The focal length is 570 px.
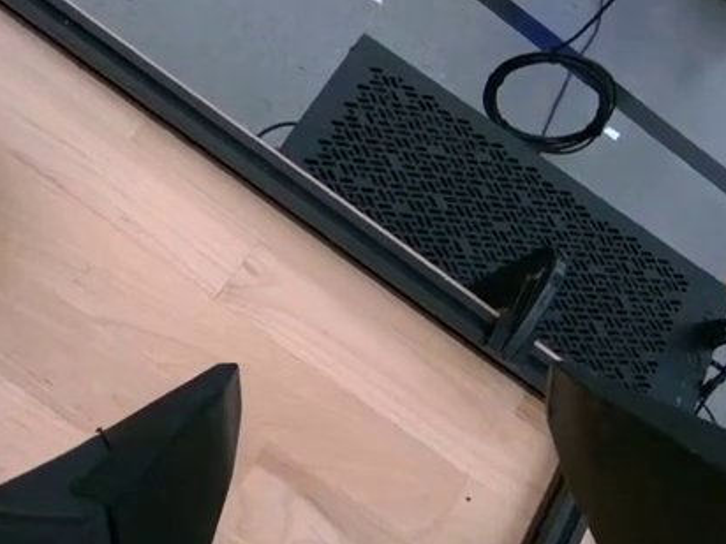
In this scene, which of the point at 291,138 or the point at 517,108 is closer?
the point at 291,138

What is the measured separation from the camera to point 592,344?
70.3cm

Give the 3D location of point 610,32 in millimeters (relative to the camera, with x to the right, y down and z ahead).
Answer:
(671, -650, 1599)

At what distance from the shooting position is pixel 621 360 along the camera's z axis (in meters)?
0.706

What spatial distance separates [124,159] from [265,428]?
0.176 metres

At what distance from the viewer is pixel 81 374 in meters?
0.297

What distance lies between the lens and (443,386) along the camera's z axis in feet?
1.146

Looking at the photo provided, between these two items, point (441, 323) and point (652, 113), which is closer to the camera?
point (441, 323)

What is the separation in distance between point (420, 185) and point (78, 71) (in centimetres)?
43.8

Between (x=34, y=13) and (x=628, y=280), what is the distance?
2.259ft

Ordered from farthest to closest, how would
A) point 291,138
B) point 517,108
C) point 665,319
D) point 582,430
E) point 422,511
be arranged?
point 517,108
point 665,319
point 291,138
point 422,511
point 582,430

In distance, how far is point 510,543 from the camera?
1.106 feet

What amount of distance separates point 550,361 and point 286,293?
16.8 centimetres

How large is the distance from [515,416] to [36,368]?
276 mm

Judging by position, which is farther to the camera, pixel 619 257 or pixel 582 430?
pixel 619 257

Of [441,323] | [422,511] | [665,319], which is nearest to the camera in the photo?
[422,511]

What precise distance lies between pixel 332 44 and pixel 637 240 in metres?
0.904

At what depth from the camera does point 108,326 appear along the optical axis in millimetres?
307

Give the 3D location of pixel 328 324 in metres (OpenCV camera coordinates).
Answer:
(-0.021, 0.031, 0.339)

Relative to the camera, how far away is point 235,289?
0.330 m

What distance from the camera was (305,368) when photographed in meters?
0.330

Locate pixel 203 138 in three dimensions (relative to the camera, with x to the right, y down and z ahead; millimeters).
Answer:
(-94, -79, 337)

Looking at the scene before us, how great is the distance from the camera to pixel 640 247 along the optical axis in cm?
76.0
